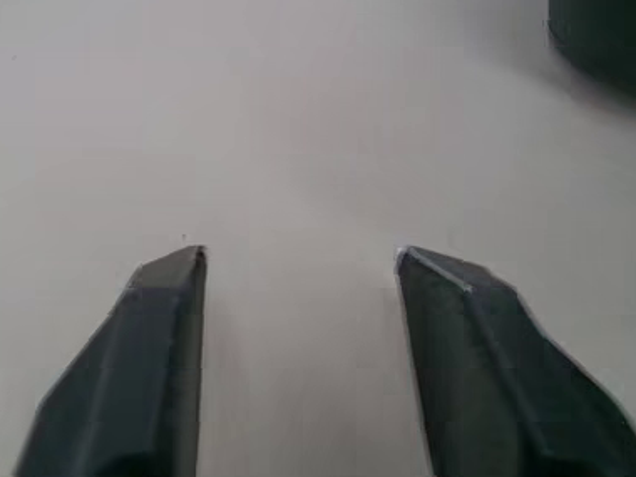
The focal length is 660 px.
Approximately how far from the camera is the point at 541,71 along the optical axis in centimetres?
15.1

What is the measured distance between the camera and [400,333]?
3.66 inches

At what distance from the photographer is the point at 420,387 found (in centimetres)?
9.1

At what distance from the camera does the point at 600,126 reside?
0.14m

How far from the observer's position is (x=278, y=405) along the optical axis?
0.09 m

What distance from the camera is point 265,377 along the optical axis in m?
0.09
